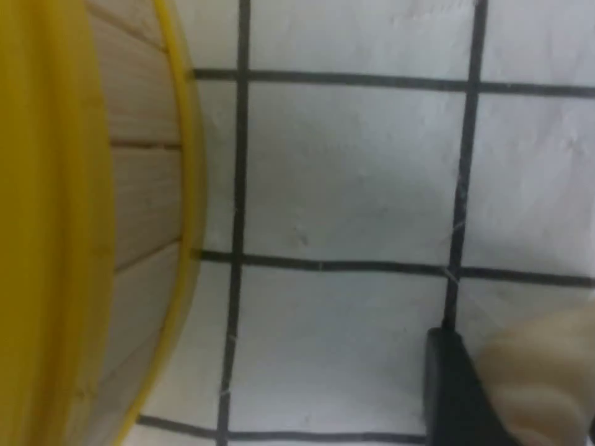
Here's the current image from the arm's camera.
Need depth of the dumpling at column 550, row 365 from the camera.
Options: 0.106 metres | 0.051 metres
0.106 metres
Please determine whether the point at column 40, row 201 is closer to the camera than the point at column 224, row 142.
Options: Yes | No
Yes
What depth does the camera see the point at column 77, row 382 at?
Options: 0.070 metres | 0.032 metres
0.070 metres
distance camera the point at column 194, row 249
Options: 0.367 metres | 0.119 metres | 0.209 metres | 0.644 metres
0.119 metres
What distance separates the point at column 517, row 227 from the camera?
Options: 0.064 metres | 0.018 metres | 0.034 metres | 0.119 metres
0.119 metres
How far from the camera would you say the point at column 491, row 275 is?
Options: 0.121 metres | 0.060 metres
0.121 metres
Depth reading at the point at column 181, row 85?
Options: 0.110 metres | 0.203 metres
0.110 metres
